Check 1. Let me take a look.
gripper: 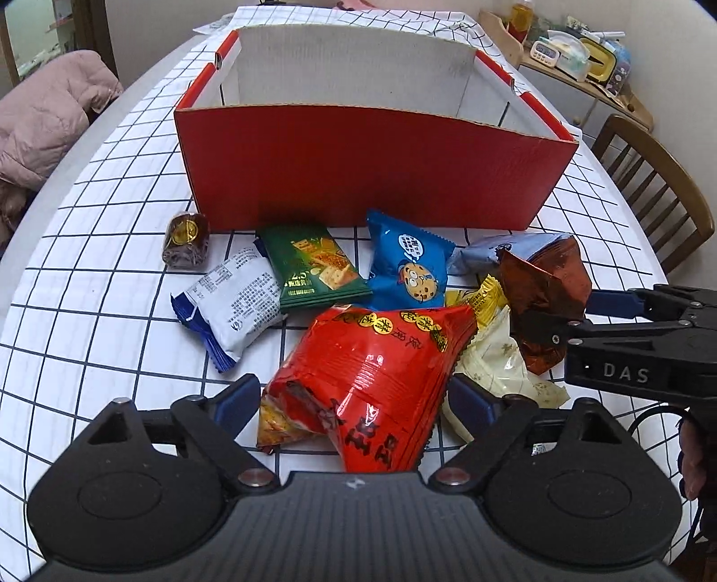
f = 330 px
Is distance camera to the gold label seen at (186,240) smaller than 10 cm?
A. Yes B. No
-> B
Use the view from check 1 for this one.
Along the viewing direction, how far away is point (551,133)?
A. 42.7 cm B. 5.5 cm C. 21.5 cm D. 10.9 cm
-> C
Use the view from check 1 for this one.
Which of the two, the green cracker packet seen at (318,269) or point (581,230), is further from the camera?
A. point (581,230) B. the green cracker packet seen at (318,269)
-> A
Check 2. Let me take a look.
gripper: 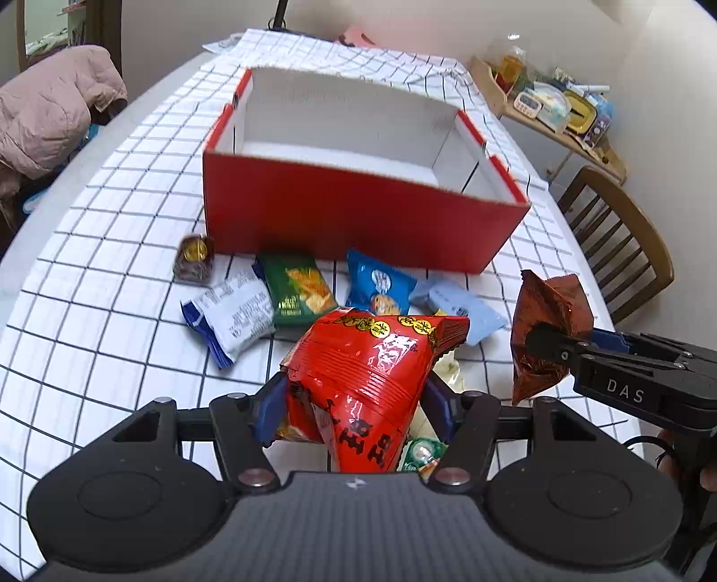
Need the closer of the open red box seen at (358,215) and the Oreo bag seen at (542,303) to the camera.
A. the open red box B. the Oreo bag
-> B
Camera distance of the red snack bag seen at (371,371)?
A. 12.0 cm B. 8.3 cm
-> A
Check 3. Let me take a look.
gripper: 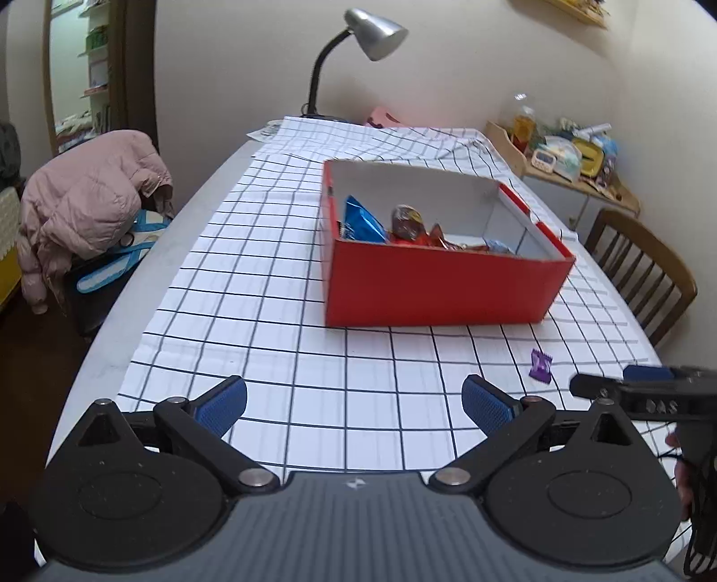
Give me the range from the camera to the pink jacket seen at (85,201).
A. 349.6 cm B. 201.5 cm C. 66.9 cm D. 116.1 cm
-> C
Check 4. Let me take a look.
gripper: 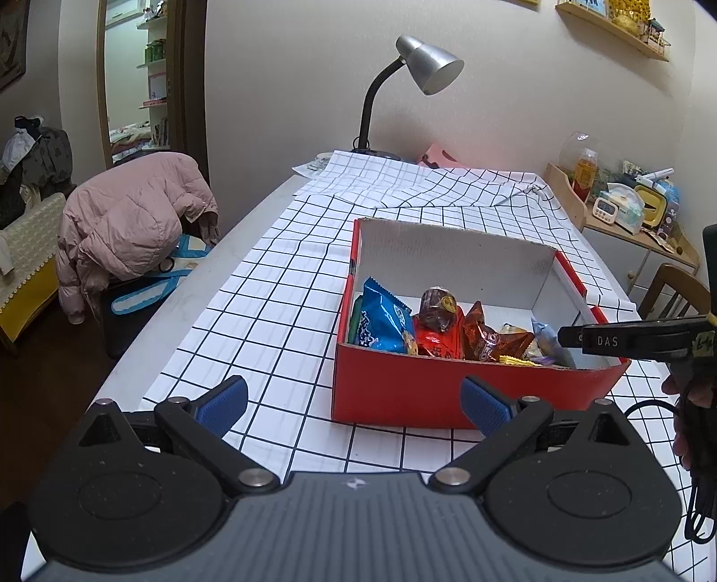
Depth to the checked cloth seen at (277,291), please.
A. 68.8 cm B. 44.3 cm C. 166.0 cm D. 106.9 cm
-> B
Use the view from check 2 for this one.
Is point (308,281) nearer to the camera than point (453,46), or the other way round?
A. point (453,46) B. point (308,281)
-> B
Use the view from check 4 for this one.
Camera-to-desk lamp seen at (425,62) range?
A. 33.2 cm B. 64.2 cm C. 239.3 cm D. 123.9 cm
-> B
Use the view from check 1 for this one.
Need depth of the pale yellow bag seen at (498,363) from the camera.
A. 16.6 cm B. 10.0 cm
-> A
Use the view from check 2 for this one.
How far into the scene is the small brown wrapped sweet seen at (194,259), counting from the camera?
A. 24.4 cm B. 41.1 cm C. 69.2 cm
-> A
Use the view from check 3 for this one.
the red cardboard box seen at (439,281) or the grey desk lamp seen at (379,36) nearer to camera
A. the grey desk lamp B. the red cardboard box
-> B
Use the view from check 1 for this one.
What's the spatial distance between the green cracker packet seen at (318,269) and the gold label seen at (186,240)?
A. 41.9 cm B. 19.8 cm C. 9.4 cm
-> C
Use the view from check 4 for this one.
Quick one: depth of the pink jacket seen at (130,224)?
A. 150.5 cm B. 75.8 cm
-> B
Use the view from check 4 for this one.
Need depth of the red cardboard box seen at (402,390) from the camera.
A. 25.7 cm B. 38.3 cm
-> A
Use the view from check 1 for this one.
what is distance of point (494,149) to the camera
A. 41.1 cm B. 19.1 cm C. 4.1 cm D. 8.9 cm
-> B
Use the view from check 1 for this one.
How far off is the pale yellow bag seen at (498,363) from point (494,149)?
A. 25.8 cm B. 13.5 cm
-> B
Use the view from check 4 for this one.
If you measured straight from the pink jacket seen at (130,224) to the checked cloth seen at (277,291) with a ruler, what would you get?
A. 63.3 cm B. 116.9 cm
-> A
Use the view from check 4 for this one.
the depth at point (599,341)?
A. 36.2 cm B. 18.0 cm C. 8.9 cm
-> B
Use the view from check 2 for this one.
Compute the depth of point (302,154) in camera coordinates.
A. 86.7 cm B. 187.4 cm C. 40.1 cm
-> C
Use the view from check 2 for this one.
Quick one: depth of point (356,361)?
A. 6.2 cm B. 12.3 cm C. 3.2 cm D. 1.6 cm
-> B
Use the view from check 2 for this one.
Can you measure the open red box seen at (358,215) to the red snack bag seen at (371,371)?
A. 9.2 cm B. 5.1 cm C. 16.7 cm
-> C
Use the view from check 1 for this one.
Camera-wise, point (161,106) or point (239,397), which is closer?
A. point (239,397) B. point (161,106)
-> A
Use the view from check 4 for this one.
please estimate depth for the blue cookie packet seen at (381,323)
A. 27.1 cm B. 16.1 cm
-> A
